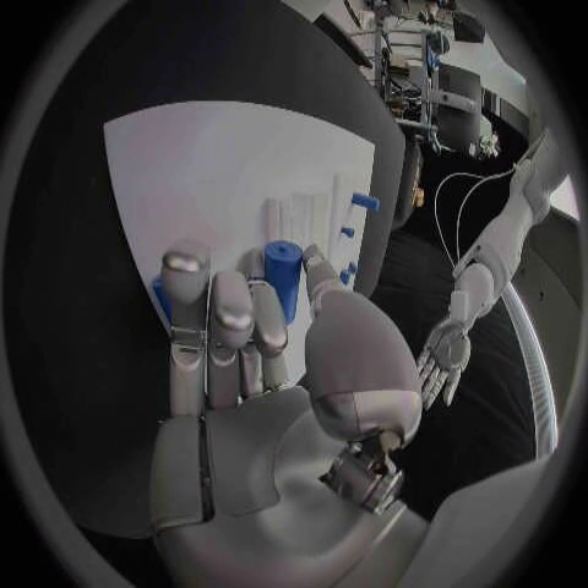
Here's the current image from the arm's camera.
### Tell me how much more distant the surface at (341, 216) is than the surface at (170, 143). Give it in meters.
approximately 0.162 meters

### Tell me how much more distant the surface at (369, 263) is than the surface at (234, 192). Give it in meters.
approximately 0.393 meters

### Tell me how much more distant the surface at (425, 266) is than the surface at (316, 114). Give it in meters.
approximately 1.538 meters

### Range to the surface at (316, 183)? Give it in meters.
approximately 0.169 meters

